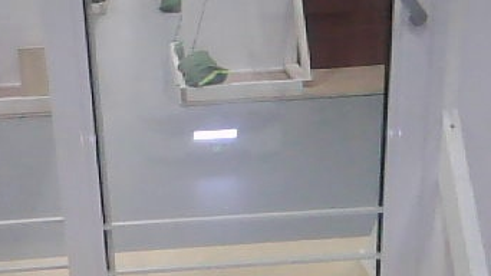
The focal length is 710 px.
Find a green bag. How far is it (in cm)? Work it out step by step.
Pixel: (198, 68)
Endpoints: (180, 71), (217, 65)
Size in pixels = sqrt((217 - 180)^2 + (71 - 65)^2) = 37 px
Physical size: about 7.0 cm
Depth = focal length * physical size / size in pixels = 710 * 7.0 / 37 = 134.3 cm
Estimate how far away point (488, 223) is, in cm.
145.1
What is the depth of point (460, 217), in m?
1.33
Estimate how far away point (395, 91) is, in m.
1.35
